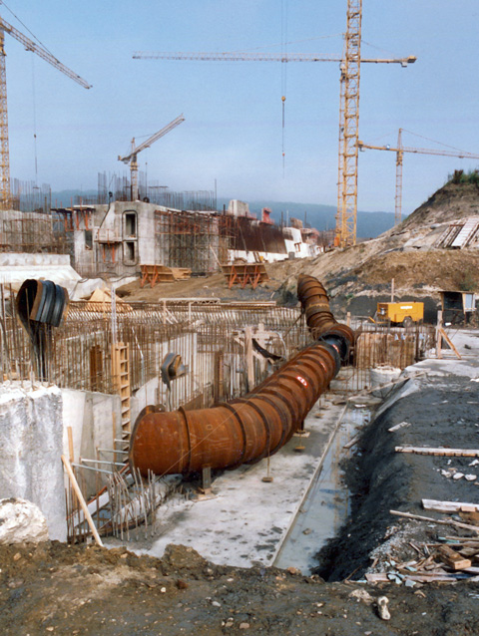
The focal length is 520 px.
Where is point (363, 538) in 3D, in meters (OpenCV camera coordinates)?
(1.79, 3.19, 7.46)

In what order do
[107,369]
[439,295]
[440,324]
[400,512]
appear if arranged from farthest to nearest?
[439,295]
[440,324]
[107,369]
[400,512]

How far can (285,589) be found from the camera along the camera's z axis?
4871 millimetres

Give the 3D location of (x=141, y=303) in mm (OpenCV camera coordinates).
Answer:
(-5615, -827, 29547)

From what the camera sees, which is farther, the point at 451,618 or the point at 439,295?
the point at 439,295

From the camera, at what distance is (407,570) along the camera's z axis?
567 cm

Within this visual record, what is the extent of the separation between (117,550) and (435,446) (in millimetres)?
6941

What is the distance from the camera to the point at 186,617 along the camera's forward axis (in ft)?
13.7

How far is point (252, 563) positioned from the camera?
7965 millimetres

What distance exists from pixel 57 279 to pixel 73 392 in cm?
2685

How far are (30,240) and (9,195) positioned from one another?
26980 millimetres

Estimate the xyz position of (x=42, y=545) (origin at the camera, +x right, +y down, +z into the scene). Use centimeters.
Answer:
(-188, 218, 494)

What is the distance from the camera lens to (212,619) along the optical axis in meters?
4.18

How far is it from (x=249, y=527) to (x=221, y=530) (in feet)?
1.71

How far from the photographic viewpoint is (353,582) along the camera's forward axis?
207 inches

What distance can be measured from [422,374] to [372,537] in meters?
9.25

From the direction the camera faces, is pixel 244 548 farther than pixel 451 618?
Yes

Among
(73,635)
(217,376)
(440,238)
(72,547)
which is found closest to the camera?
(73,635)

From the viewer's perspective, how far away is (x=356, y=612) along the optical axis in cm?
439

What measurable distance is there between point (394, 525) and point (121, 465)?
5.78m

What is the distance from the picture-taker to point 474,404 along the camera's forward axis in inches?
481

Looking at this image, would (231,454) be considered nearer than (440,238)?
Yes

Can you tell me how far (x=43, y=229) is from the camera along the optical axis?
42312 millimetres
